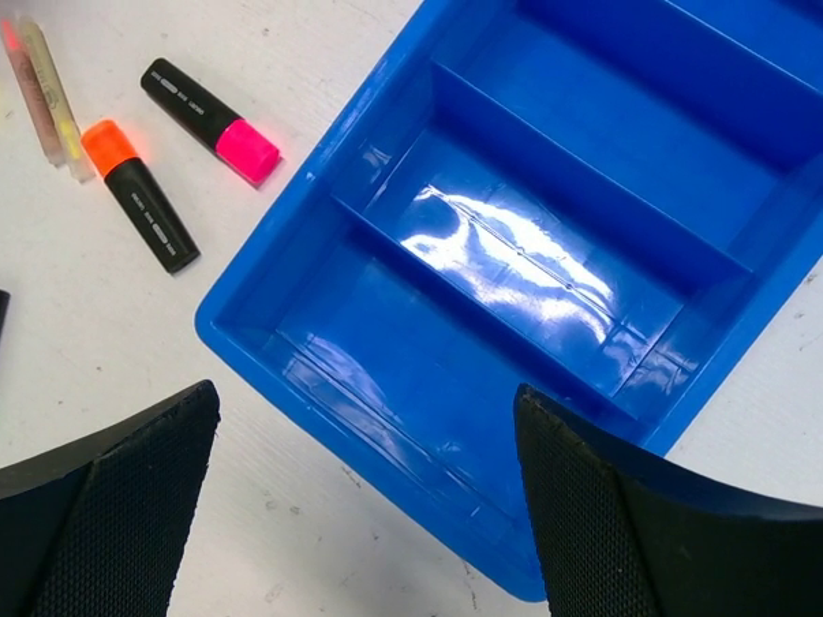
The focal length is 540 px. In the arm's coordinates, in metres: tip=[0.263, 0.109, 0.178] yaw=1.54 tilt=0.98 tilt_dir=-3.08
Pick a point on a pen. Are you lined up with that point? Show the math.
Pen: pixel (38, 109)
Spot straight below the gripper: (415, 387)
Error right in the image ≈ -0.251 m
Error up in the image ≈ 0.180 m
Image right, in the arm's axes = (cos(yaw), sin(yaw)) = (cos(1.54), sin(1.54)) = (0.031, 1.000)
Image up, in the arm's axes = (-sin(yaw), cos(yaw)) = (-1.000, 0.031)
Move = error right × image right + error up × image up = -0.251 × (0.031, 1.000) + 0.180 × (-1.000, 0.031) = (-0.188, -0.245) m
New position = tip + move = (0.263, 0.109) + (-0.188, -0.245) = (0.075, -0.136) m
Distance to move = √((-0.188)² + (-0.245)²) = 0.309 m
Lined up (within 0.02 m)? 0.309 ≥ 0.02, so no
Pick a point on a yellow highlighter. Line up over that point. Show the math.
Yellow highlighter: pixel (33, 37)
Spot straight below the gripper: (415, 387)
Error right in the image ≈ -0.257 m
Error up in the image ≈ 0.231 m
Image right, in the arm's axes = (cos(yaw), sin(yaw)) = (cos(1.54), sin(1.54)) = (0.031, 1.000)
Image up, in the arm's axes = (-sin(yaw), cos(yaw)) = (-1.000, 0.031)
Move = error right × image right + error up × image up = -0.257 × (0.031, 1.000) + 0.231 × (-1.000, 0.031) = (-0.239, -0.250) m
New position = tip + move = (0.263, 0.109) + (-0.239, -0.250) = (0.024, -0.141) m
Distance to move = √((-0.239)² + (-0.250)²) = 0.346 m
Lined up before the move (within 0.02 m)? 0.346 ≥ 0.02, so no
